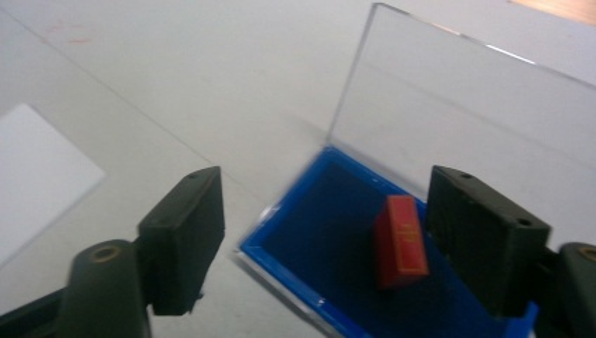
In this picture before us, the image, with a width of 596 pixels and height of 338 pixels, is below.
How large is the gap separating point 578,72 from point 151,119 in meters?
0.338

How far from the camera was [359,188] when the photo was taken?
0.177 m

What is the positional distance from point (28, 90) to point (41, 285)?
0.167 m

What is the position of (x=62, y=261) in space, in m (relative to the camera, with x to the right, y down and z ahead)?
(-0.136, 0.054, 0.175)

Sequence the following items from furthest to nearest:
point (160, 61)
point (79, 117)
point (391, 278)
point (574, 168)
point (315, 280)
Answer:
point (160, 61), point (79, 117), point (574, 168), point (315, 280), point (391, 278)

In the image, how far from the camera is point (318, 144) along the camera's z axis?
0.693 feet

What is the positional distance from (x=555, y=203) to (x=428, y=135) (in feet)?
0.277

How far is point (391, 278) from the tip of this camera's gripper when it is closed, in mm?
52

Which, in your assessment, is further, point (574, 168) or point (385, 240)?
point (574, 168)

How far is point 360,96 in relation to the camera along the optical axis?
23.3 centimetres

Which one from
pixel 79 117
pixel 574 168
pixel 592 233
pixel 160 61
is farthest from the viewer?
pixel 160 61

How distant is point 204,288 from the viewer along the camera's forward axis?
0.545ft

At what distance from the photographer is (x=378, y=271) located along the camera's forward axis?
14.7cm

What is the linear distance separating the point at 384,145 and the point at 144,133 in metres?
0.171

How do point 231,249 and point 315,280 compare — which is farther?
point 231,249

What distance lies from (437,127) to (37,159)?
281 mm

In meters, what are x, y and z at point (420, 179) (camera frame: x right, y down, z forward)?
(0.079, 0.007, 0.195)

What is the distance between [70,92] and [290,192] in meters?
0.205

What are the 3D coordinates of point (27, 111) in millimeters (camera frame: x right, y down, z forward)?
(-207, -43, 233)

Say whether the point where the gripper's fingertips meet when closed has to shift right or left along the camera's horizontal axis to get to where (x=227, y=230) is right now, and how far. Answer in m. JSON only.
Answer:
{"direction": "left", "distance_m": 0.051}

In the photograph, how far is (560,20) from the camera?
0.279 metres

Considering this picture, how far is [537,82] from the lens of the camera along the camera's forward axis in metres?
0.236

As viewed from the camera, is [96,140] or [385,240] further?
[96,140]

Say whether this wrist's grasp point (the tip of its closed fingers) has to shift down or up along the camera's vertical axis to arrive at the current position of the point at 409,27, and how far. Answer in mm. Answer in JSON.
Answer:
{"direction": "up", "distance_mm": 77}

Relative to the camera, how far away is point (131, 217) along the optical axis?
0.188 m

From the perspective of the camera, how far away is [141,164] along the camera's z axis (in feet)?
0.681

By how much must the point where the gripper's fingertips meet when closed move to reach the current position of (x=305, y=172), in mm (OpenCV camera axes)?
(-4, -4, 69)
